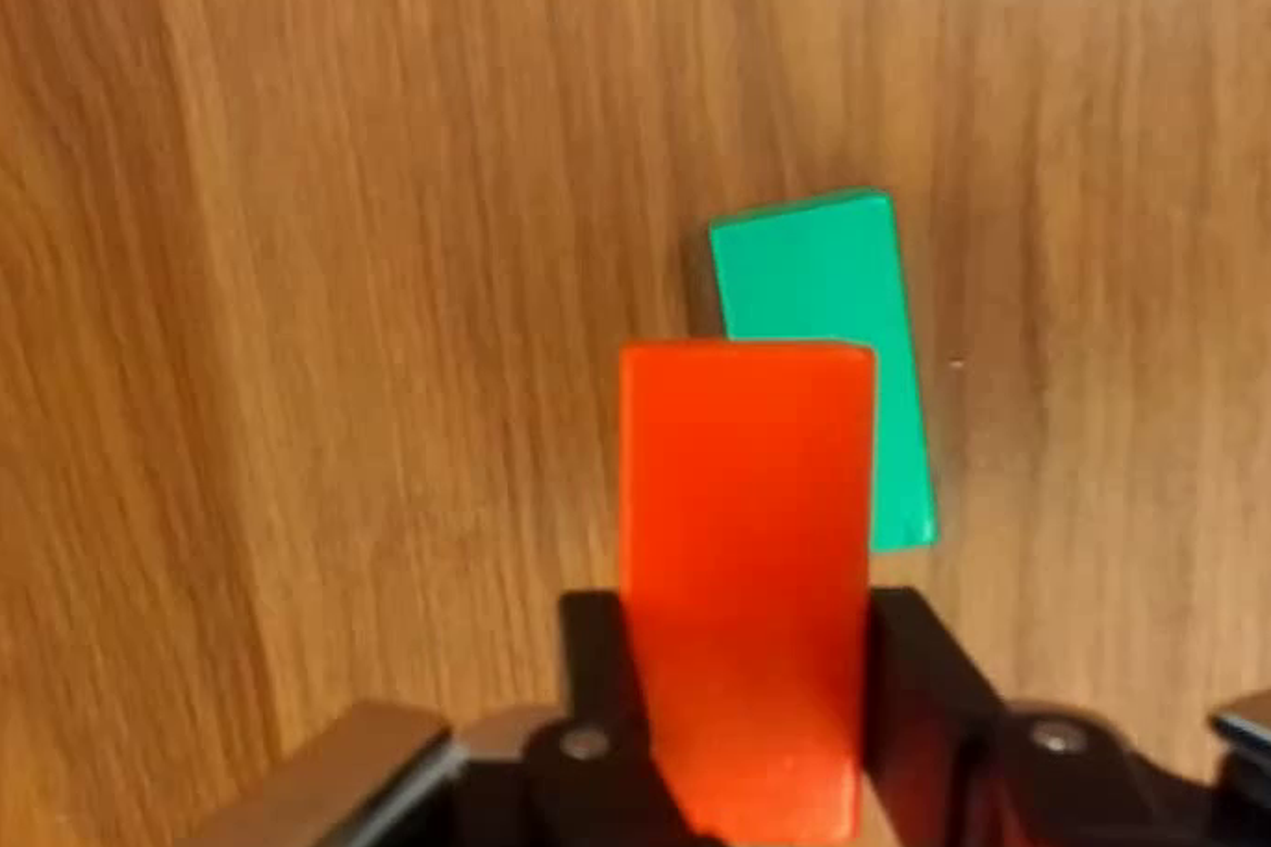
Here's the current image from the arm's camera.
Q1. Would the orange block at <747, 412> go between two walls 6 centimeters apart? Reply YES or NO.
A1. YES

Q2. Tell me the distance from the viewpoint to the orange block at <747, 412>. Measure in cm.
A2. Around 15.4 centimeters

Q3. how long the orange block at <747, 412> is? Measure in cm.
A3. Around 5.8 centimeters

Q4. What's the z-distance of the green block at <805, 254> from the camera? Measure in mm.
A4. Around 251 millimeters

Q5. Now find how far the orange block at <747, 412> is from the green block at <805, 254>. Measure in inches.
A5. Around 4.2 inches

